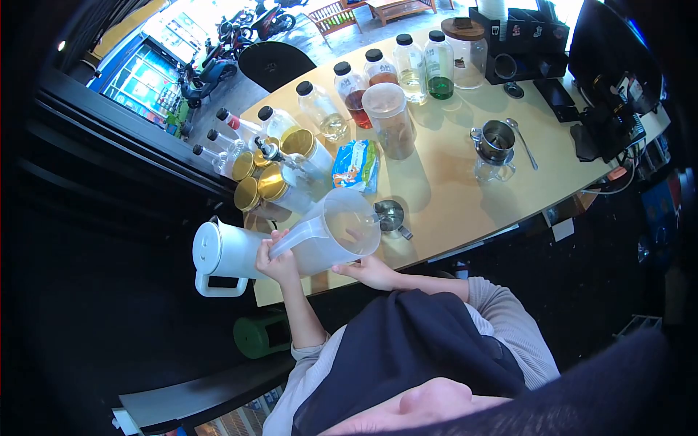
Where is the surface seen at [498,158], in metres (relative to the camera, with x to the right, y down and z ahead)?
(0.309, -0.142, 0.388)

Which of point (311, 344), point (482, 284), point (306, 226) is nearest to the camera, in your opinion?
point (306, 226)

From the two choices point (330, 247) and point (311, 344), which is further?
point (311, 344)

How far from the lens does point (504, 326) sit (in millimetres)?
252

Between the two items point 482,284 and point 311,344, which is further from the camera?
point 311,344

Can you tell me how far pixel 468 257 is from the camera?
1.302m

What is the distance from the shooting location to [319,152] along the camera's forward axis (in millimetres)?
520

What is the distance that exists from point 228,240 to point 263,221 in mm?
254

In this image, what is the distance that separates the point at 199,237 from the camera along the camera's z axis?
46.0 centimetres

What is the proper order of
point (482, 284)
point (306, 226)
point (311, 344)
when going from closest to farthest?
1. point (306, 226)
2. point (482, 284)
3. point (311, 344)

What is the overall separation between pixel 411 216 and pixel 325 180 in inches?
9.53

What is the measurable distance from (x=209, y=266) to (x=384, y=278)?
39.2 cm

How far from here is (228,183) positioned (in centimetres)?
64.5

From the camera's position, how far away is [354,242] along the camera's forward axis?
0.455 meters

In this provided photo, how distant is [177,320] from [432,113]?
1.848 metres

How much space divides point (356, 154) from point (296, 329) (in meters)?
0.440

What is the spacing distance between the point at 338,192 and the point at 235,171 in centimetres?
35.1

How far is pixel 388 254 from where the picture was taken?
0.540 meters

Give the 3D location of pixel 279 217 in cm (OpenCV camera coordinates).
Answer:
(-22.8, -2.3, 66.3)

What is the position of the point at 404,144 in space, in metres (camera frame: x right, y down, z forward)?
(0.127, -0.202, 0.527)

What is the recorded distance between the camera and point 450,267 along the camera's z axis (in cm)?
135.3

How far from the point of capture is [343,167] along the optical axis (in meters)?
0.566

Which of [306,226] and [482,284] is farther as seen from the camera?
[482,284]
